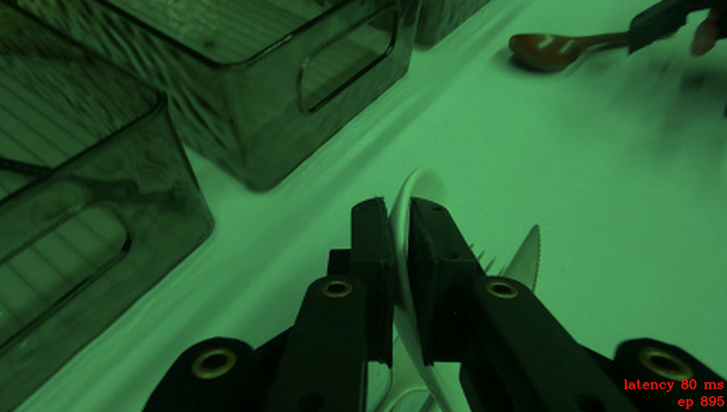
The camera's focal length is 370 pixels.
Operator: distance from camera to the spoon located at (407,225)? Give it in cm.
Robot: 10.1 centimetres
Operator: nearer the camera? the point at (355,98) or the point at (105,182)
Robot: The point at (105,182)
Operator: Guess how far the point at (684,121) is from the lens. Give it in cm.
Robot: 25.8 centimetres
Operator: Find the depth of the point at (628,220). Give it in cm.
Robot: 20.3 centimetres
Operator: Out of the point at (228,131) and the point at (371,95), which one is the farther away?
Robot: The point at (371,95)
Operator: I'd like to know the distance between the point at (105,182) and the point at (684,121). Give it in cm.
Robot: 34.3 centimetres
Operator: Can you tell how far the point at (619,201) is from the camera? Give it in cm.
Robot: 21.1 centimetres
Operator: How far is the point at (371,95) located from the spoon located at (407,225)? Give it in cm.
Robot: 15.5 centimetres
